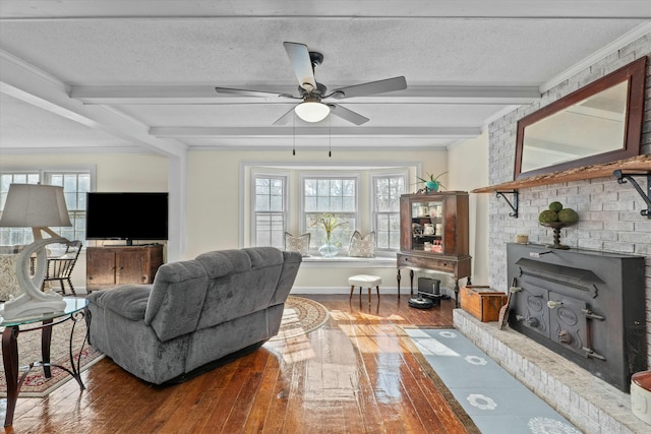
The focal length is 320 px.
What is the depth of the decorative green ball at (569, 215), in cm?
244.5
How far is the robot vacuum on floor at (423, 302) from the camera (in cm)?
444.5
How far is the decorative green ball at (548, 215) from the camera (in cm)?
253.5
